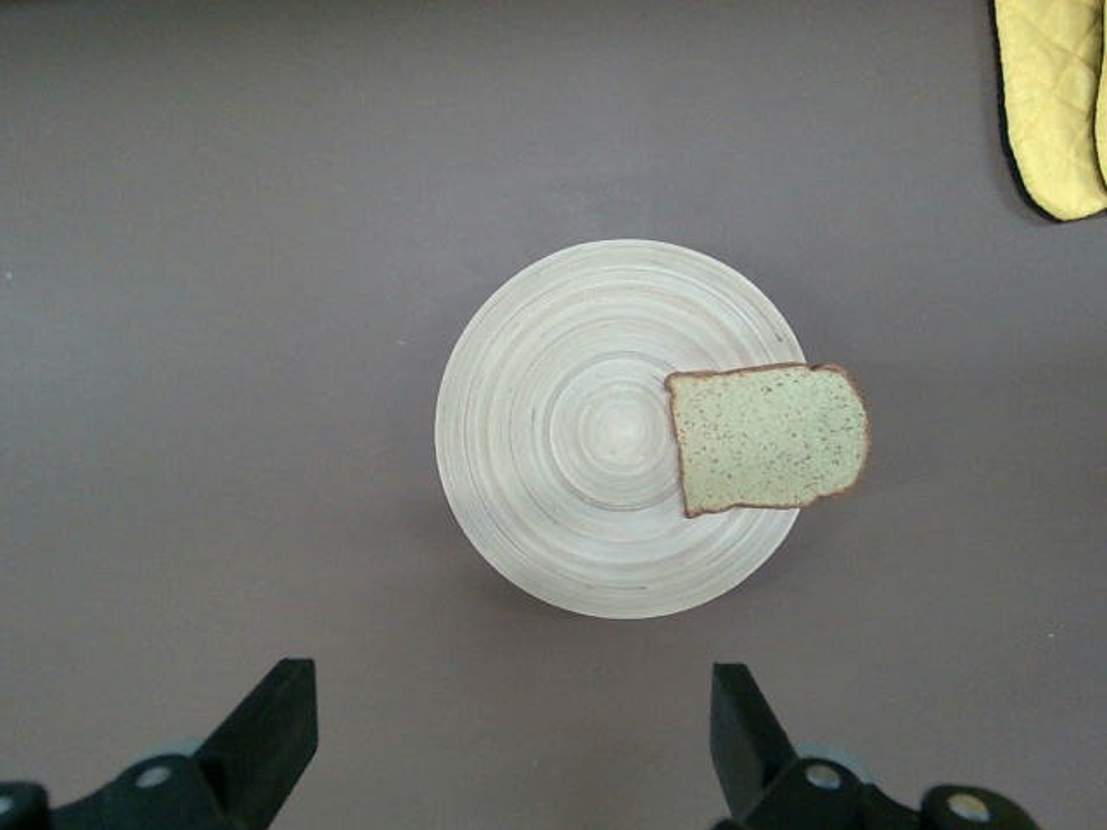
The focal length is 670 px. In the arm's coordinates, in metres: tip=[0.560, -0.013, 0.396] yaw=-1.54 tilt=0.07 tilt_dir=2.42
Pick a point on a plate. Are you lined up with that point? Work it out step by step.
Plate: pixel (556, 448)
Going straight down, the gripper lands at: (568, 433)
Error right in the picture ≈ -0.011 m
Error up in the picture ≈ -0.013 m
Picture right, in the arm's axes = (cos(yaw), sin(yaw)) = (cos(-1.54), sin(-1.54)) = (0.031, -1.000)
Picture up, in the arm's axes = (-sin(yaw), cos(yaw)) = (1.000, 0.031)
Move = error right × picture right + error up × picture up = -0.011 × (0.031, -1.000) + (-0.013) × (1.000, 0.031) = (-0.013, 0.011) m
New position = tip + move = (0.560, -0.013) + (-0.013, 0.011) = (0.547, -0.002) m
Distance to move = √((-0.013)² + 0.011²) = 0.017 m
Lined up (within 0.02 m)? 0.017 < 0.02, so yes
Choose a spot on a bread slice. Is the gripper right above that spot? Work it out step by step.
Bread slice: pixel (770, 436)
Going straight down, the gripper lands at: (568, 433)
Error right in the picture ≈ 0.152 m
Error up in the picture ≈ 0.002 m
Picture right, in the arm's axes = (cos(yaw), sin(yaw)) = (cos(-1.54), sin(-1.54)) = (0.031, -1.000)
Picture up, in the arm's axes = (-sin(yaw), cos(yaw)) = (1.000, 0.031)
Move = error right × picture right + error up × picture up = 0.152 × (0.031, -1.000) + 0.002 × (1.000, 0.031) = (0.007, -0.152) m
New position = tip + move = (0.560, -0.013) + (0.007, -0.152) = (0.567, -0.165) m
Distance to move = √(0.007² + (-0.152)²) = 0.152 m
Lined up (within 0.02 m)? 0.152 ≥ 0.02, so no
